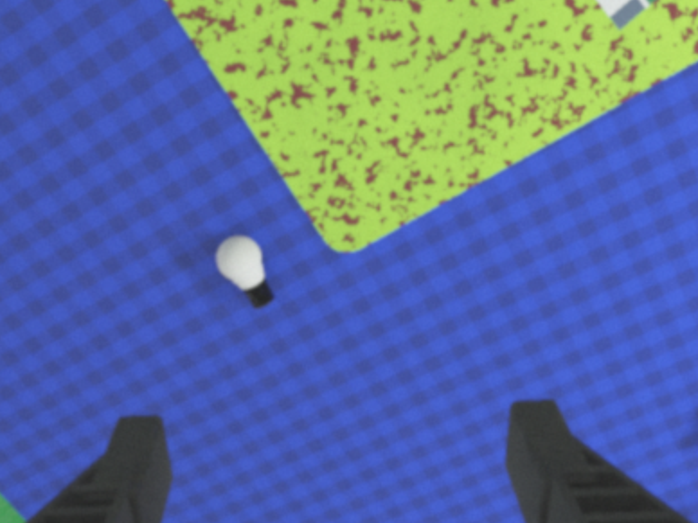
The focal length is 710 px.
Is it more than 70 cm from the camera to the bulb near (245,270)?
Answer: Nope.
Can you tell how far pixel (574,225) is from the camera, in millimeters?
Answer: Roughly 330 mm.
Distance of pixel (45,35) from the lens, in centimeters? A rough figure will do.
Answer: Roughly 29 cm.
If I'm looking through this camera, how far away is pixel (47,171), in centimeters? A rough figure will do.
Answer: Roughly 31 cm.
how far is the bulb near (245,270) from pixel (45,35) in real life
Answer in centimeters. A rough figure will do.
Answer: Roughly 13 cm.
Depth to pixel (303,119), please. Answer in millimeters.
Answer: Roughly 307 mm.
